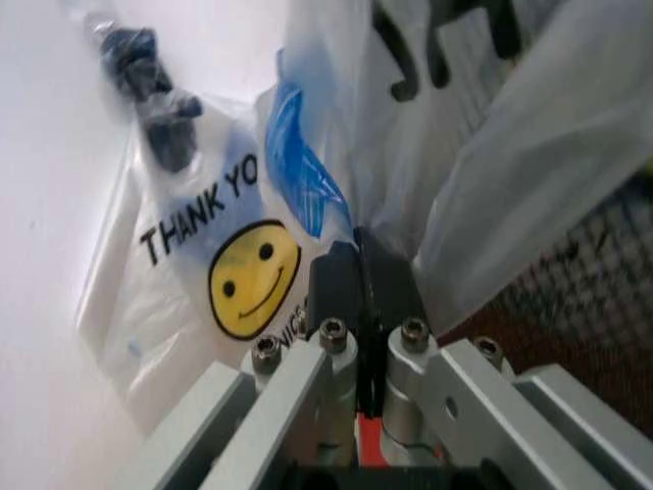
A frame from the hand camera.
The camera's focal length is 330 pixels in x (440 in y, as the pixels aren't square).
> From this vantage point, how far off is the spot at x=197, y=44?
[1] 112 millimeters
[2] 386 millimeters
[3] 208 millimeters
[2] 386 millimeters
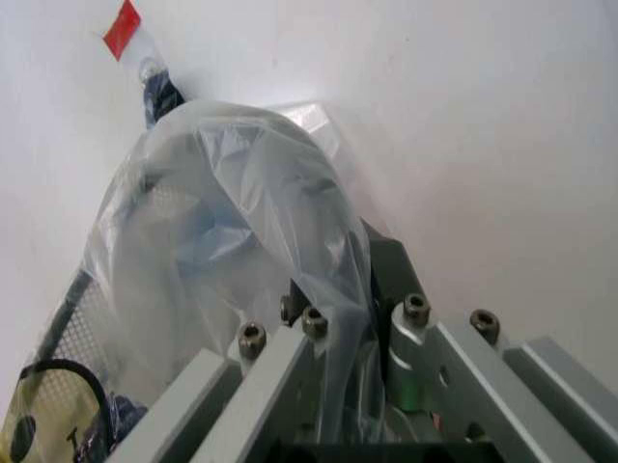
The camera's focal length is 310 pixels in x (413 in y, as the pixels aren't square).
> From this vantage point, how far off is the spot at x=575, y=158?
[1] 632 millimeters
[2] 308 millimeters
[2] 308 millimeters
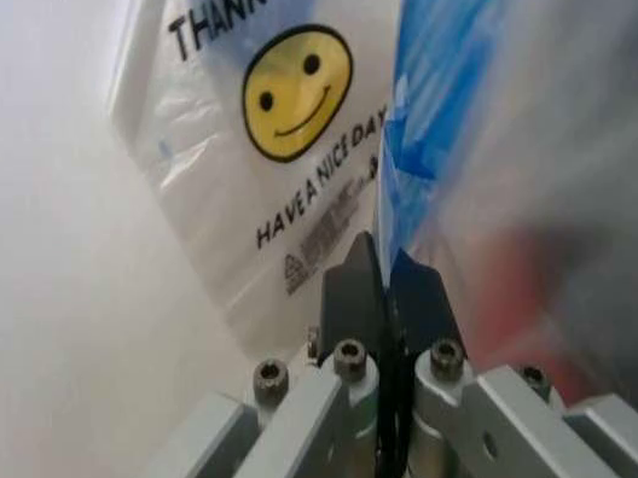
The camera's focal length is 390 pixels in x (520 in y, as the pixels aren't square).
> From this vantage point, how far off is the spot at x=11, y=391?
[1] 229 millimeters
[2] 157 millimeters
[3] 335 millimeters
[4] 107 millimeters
[3] 335 millimeters
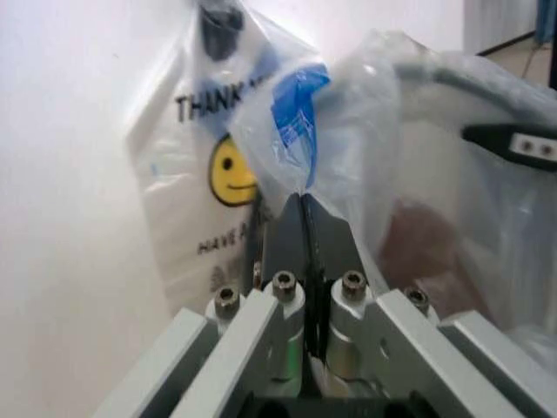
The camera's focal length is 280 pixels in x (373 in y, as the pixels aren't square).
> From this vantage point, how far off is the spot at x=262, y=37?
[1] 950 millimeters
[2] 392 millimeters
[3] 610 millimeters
[2] 392 millimeters
